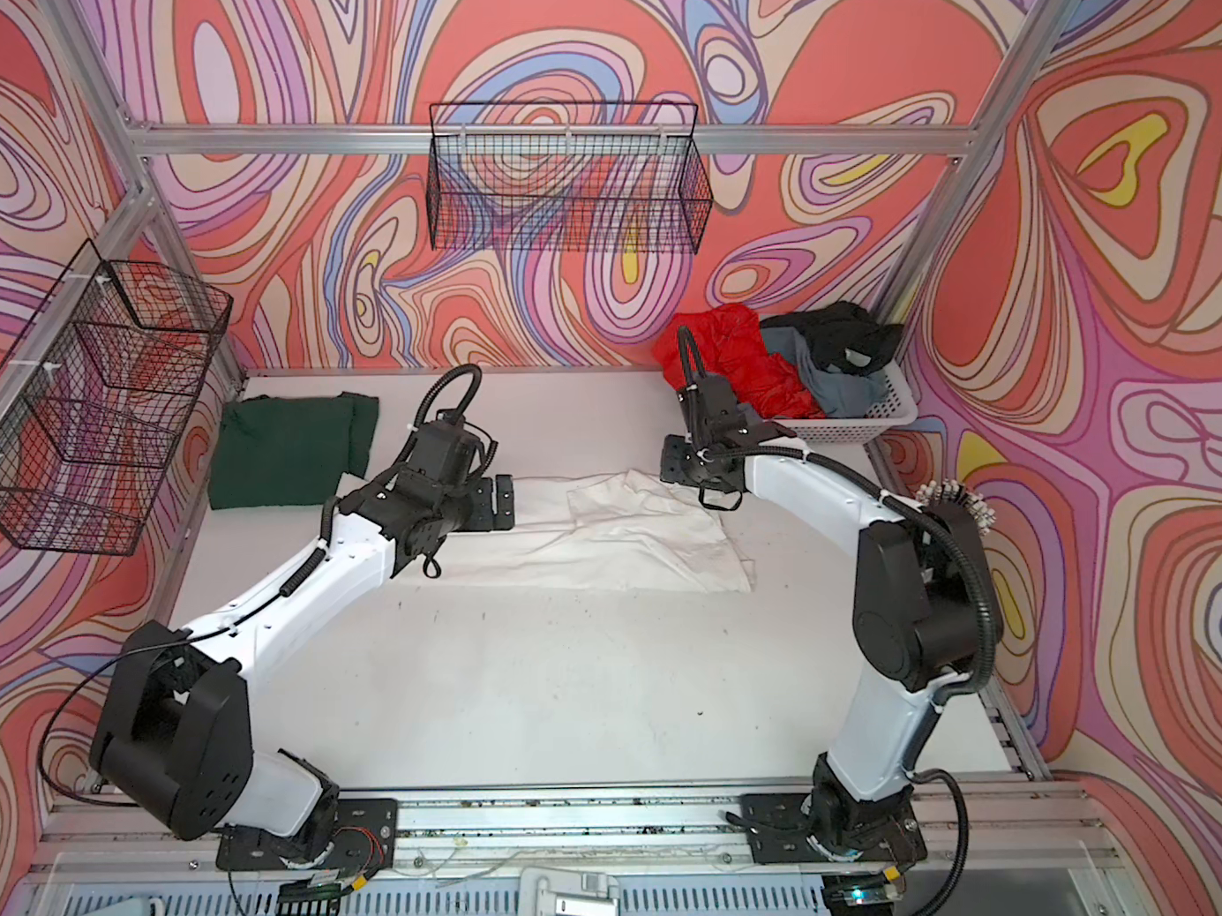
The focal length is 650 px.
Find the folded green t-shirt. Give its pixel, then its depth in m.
(258, 458), 1.087 m
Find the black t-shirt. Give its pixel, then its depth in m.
(846, 339), 1.135 m
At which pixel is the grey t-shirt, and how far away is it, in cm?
(836, 393), 107.6 cm
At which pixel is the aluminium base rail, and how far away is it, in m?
(1067, 868), 0.728 m
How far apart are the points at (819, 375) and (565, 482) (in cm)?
46.6
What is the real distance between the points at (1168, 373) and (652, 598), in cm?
62.5
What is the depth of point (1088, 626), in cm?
76.1
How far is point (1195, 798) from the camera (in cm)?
64.4
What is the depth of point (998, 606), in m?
0.52
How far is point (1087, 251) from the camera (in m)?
0.77
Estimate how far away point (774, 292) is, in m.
1.18
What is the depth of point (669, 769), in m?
0.80
